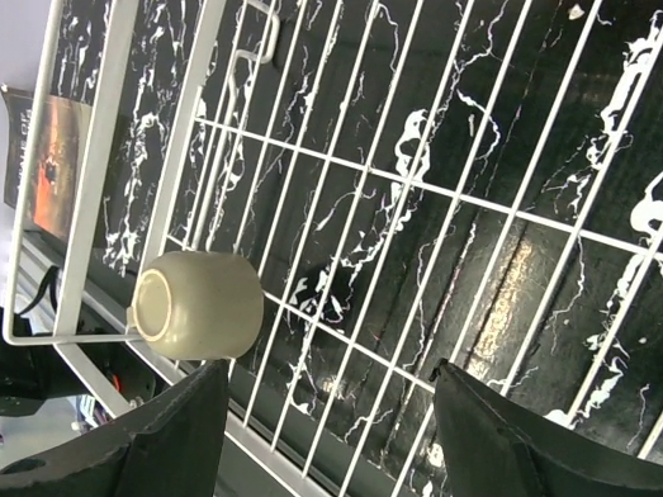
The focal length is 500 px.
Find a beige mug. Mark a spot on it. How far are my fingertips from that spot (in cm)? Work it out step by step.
Where the fingertips would meet: pixel (327, 374), depth ~ 14.9 cm
Beige mug: pixel (197, 304), depth ~ 26.1 cm
Forward = object depth - fingertip depth = 26.1 - 14.9 = 11.2 cm
Right of the fingertips ~ -7.0 cm
Down from the fingertips ~ -2.2 cm
Total distance = sqrt(forward**2 + right**2 + down**2) = sqrt(11.2**2 + (-7.0)**2 + (-2.2)**2) = 13.4 cm
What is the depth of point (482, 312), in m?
0.255
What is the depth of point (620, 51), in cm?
21.4
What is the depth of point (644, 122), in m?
0.209
